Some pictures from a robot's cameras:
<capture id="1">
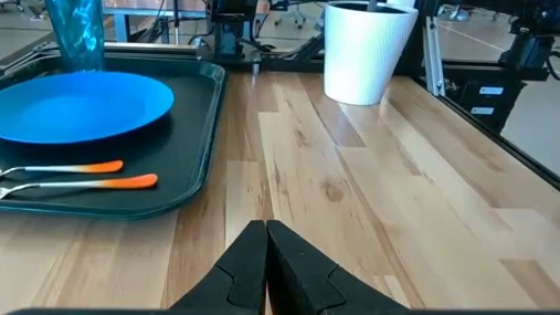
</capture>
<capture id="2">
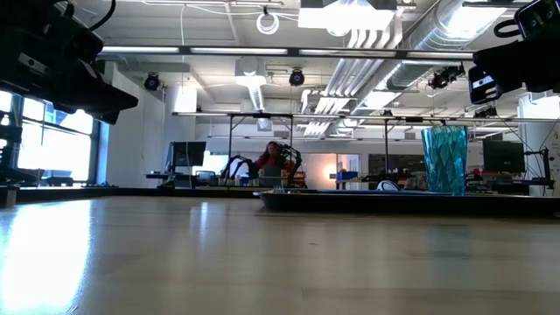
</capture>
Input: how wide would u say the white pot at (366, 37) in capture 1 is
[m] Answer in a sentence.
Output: In reality, the white pot at (366, 37) in capture 1 is 0.110 meters wide.
